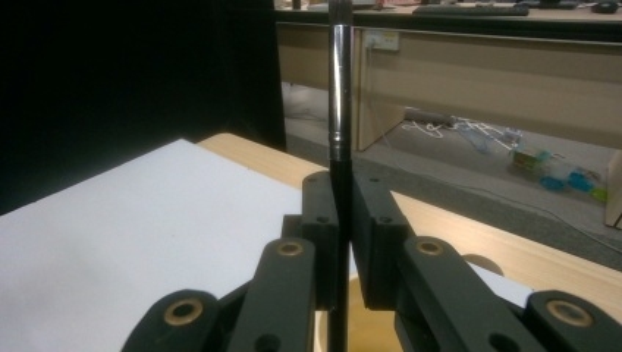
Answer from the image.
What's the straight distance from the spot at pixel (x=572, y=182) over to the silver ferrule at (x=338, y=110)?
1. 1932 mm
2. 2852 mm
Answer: 1
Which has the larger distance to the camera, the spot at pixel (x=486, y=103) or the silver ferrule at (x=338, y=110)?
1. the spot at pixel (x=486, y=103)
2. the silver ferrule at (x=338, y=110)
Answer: 1
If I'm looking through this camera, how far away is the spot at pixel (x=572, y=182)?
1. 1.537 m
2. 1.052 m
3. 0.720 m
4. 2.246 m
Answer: 1
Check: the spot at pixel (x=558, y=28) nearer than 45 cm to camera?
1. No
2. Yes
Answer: 1
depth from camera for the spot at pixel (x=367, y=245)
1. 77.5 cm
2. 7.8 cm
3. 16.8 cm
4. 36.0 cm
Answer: 2
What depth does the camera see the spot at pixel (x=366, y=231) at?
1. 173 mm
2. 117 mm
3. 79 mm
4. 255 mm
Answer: 3
